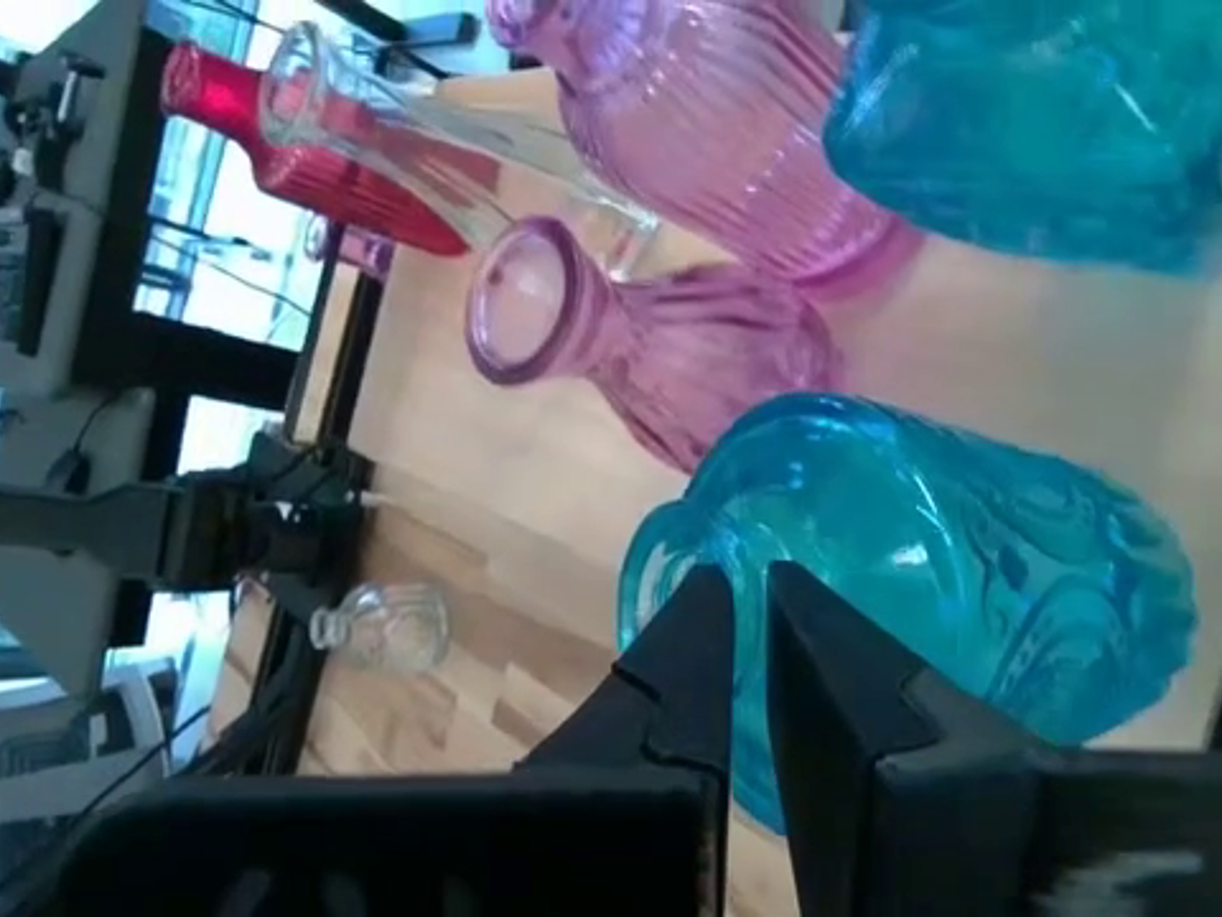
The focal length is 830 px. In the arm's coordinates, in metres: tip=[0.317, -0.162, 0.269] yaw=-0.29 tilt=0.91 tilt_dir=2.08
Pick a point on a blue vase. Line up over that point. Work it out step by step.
Blue vase: at (989, 548)
Where the gripper would land: (1067, 624)
Offset right in the picture: about 0.017 m (measured in the arm's xy plane; from this camera angle, the point appears left of the landing spot)
Offset up in the picture: about 0.009 m
Picture right, in the arm's axes = (cos(yaw), sin(yaw)) = (cos(-0.29), sin(-0.29)) = (0.958, -0.286)
Picture up, in the arm's axes = (-sin(yaw), cos(yaw)) = (0.286, 0.958)
Move = offset right * picture right + offset up * picture up = 0.017 * (0.958, -0.286) + 0.009 * (0.286, 0.958) = (0.019, 0.004) m
New position = tip + move = (0.317, -0.162) + (0.019, 0.004) = (0.336, -0.158) m
Length of the move = sqrt(0.019^2 + 0.004^2) = 0.019 m
Already lined up (within 0.02 m)? 0.019 < 0.02, so yes
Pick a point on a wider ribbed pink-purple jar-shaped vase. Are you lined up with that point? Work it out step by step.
Wider ribbed pink-purple jar-shaped vase: at (693, 77)
Where the gripper would land: (1067, 624)
Offset right in the picture: about -0.032 m
Offset up in the picture: about 0.111 m
Picture right, in the arm's axes = (cos(yaw), sin(yaw)) = (cos(-0.29), sin(-0.29)) = (0.958, -0.286)
Picture up, in the arm's axes = (-sin(yaw), cos(yaw)) = (0.286, 0.958)
Move = offset right * picture right + offset up * picture up = -0.032 * (0.958, -0.286) + 0.111 * (0.286, 0.958) = (0.001, 0.115) m
New position = tip + move = (0.317, -0.162) + (0.001, 0.115) = (0.318, -0.047) m
Length of the move = sqrt(0.001^2 + 0.115^2) = 0.115 m
Lined up (within 0.02 m)? 0.115 >= 0.02, so no
